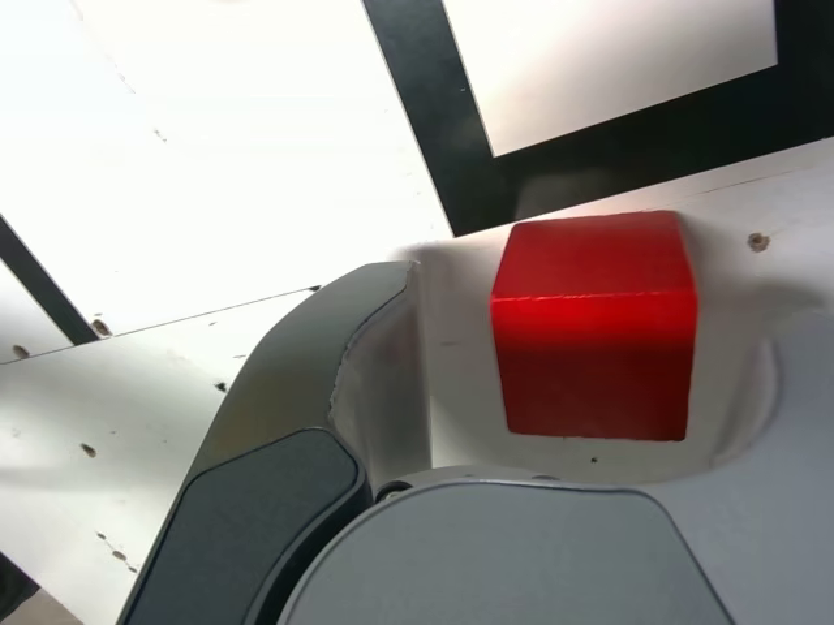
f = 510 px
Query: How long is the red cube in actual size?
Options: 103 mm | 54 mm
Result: 54 mm
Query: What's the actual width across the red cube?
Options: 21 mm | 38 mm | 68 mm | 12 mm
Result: 38 mm
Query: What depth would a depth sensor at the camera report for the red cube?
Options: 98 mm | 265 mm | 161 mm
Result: 98 mm
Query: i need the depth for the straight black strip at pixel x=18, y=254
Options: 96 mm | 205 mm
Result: 205 mm
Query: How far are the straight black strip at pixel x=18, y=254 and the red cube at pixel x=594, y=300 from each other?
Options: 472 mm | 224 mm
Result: 224 mm
